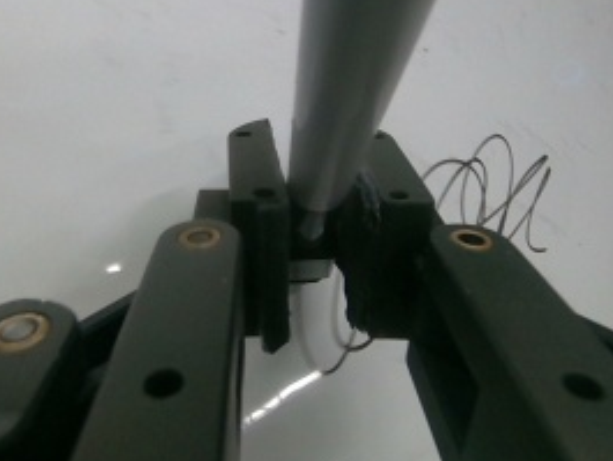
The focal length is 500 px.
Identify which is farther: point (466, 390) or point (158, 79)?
point (158, 79)

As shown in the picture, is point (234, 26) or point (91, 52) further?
point (234, 26)

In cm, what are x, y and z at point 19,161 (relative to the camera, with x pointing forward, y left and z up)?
(9.6, 5.8, 1.4)

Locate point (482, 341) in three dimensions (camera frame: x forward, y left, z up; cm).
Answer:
(6.3, -2.1, -1.4)

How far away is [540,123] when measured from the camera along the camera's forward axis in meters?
0.196

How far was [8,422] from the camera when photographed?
4.7cm

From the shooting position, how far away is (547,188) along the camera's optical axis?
0.186m

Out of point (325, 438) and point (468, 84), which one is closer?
point (325, 438)

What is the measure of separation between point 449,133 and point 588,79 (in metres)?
0.103

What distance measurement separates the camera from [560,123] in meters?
0.204

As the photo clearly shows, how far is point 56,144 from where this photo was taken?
0.101 meters

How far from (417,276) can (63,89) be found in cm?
8.3

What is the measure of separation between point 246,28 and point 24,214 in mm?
77

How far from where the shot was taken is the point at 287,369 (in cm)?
11.5

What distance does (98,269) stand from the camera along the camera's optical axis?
99 mm

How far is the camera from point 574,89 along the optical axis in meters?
0.218

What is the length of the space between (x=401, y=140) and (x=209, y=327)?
0.360 feet

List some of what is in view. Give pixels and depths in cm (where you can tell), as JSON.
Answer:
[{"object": "scribble", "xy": [493, 188], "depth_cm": 17.0}, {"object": "grey marker", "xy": [355, 63]}]
